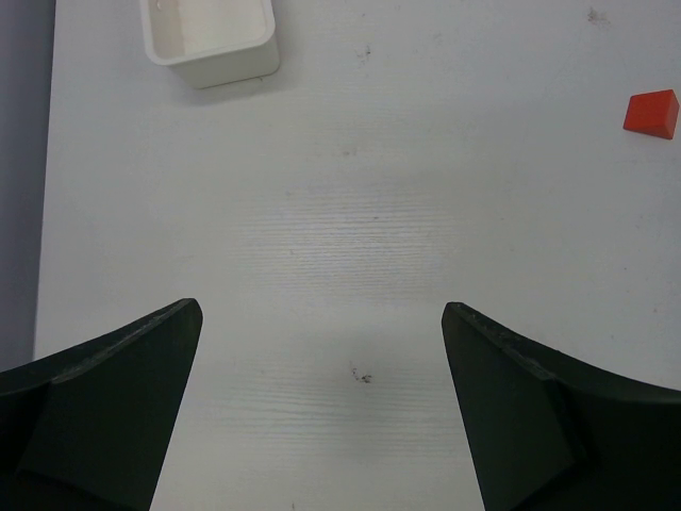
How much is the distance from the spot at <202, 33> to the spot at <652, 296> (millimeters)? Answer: 432mm or so.
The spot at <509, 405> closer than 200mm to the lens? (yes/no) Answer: Yes.
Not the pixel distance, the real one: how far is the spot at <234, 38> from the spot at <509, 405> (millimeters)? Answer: Approximately 374mm.
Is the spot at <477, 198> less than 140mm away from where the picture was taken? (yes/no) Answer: No.
